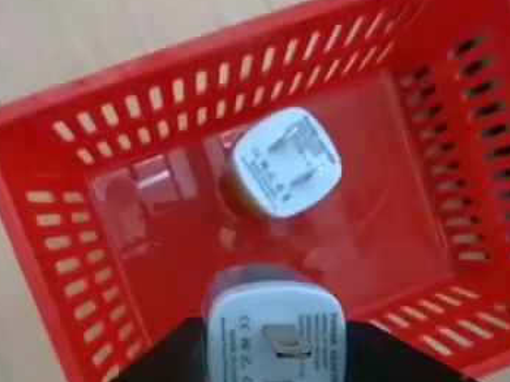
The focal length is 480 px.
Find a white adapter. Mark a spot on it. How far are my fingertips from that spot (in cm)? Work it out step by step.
Where the fingertips would meet: pixel (271, 338), depth ≈ 10.9 cm
White adapter: pixel (285, 163), depth ≈ 14.0 cm
Forward = object depth - fingertip depth = 14.0 - 10.9 = 3.1 cm
Right of the fingertips ≈ 0.7 cm
Down from the fingertips ≈ -4.6 cm
Distance = √(forward² + right² + down²) = √(3.1² + 0.7² + (-4.6)²) = 5.6 cm
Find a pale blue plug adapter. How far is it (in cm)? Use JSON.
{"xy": [274, 338], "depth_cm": 9.4}
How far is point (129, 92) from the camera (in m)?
0.122
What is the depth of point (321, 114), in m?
0.179
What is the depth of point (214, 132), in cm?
17.4
